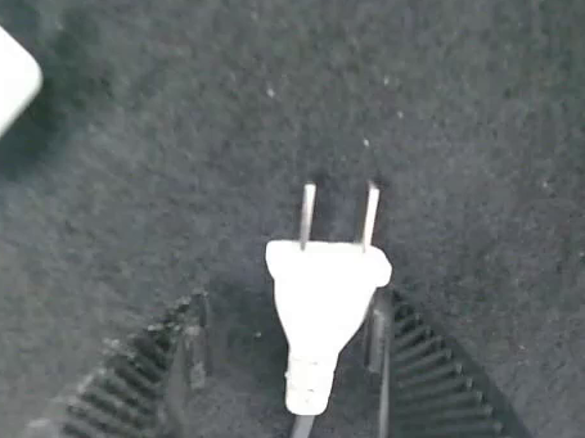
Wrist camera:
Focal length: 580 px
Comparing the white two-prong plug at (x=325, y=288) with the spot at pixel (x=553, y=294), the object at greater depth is the spot at pixel (x=553, y=294).
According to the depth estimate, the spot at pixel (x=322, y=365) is 12.0 centimetres from the camera.
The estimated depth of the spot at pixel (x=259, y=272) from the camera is 12.3 centimetres.
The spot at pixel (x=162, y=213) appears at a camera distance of 11.5 centimetres.
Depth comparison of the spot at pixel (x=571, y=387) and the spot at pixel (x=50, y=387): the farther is the spot at pixel (x=571, y=387).
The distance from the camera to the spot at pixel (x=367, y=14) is 10.7 centimetres.
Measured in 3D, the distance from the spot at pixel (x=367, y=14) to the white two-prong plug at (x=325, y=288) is 5.1 centimetres.
